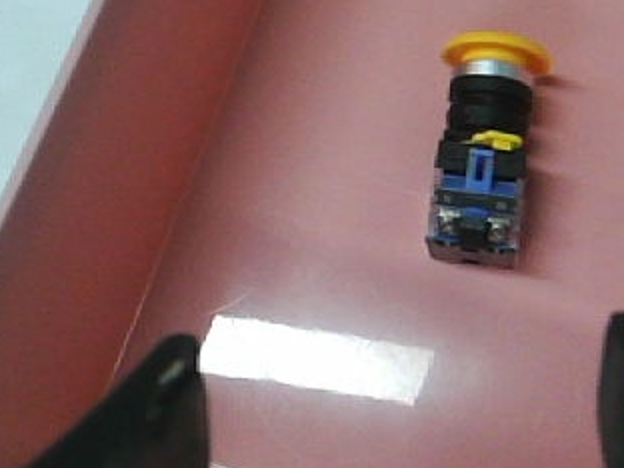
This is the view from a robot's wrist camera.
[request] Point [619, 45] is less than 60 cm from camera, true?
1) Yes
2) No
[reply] 1)
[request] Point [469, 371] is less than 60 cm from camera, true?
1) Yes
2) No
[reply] 1)
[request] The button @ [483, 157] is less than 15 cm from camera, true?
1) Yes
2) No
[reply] 2)
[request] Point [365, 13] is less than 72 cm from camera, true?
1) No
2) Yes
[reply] 2)
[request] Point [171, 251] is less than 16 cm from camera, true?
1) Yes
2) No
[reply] 2)
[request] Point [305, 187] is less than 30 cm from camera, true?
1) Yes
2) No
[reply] 2)
